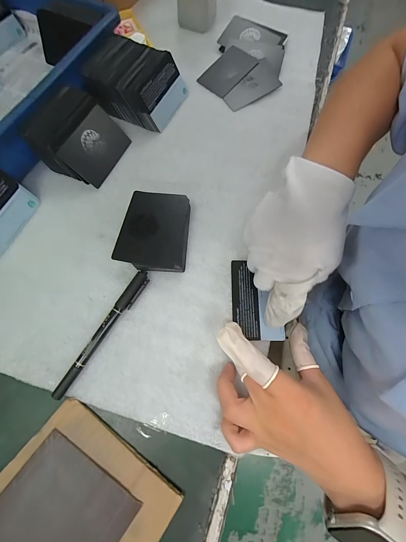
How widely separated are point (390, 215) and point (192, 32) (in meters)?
0.452

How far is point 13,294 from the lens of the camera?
0.247 metres

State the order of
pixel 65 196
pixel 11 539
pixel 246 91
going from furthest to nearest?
pixel 246 91, pixel 65 196, pixel 11 539

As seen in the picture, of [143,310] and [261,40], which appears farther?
[261,40]

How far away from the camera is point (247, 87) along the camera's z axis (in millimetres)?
349

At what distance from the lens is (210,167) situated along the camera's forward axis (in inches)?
12.20

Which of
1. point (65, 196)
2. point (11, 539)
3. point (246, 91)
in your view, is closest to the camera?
point (11, 539)

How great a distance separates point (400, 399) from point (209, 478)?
0.533 ft

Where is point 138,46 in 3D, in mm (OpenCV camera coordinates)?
(-84, -291, 308)

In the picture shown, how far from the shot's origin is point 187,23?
0.390m

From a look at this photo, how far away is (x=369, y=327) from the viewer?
186 mm

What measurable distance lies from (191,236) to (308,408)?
200mm

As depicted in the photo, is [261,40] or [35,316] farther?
[261,40]

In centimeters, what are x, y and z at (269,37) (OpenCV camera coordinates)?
(10.3, -36.0, 36.5)

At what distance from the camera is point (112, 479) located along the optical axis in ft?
0.636

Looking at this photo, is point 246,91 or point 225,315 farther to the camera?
point 246,91

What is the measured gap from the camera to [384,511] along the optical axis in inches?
6.47

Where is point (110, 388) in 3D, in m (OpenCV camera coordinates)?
(-0.087, 0.110, 0.222)

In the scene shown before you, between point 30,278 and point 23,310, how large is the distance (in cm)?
3.5

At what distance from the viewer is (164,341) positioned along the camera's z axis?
0.237 meters

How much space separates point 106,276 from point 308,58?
1.486 ft

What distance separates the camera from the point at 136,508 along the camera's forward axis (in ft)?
0.613

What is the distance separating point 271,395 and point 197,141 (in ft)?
1.029
